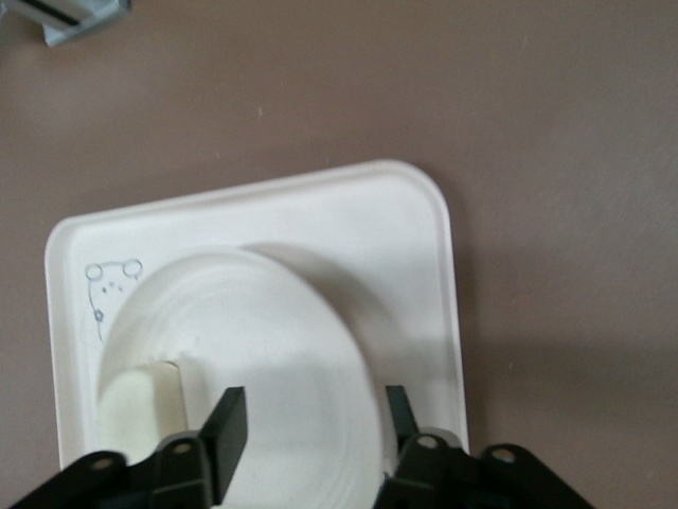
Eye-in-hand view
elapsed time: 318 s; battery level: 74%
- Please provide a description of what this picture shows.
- A round white plate with a pale, blocky object at its left side sits on a white rectangular tray bearing a small bear drawing, with black gripper fingers visible at the bottom of the view.
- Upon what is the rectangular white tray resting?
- A brown surface
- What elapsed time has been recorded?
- The recorded elapsed time is 318 s.
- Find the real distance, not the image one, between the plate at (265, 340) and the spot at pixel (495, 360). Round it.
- 0.13 m
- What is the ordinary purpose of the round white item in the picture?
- A plate is normally used for holding or serving food.
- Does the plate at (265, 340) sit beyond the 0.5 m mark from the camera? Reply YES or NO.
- NO
